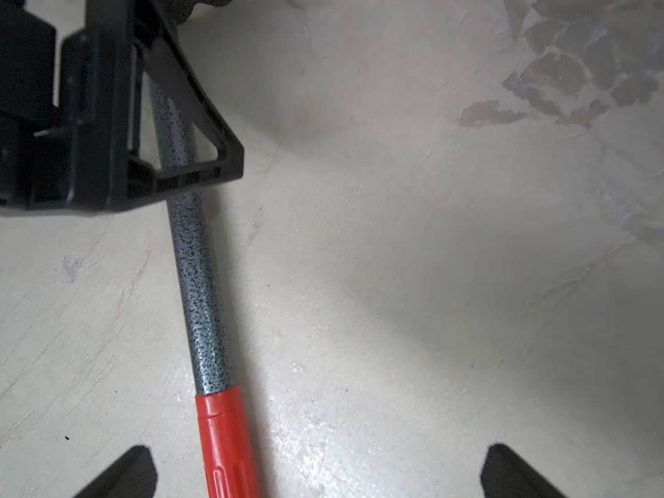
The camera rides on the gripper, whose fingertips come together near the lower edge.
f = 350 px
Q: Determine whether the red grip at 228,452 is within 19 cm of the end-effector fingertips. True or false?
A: True
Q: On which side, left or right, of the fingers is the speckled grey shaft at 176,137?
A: Left
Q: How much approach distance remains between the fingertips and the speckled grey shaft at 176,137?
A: 15.6 cm
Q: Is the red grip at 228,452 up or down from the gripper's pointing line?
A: Down
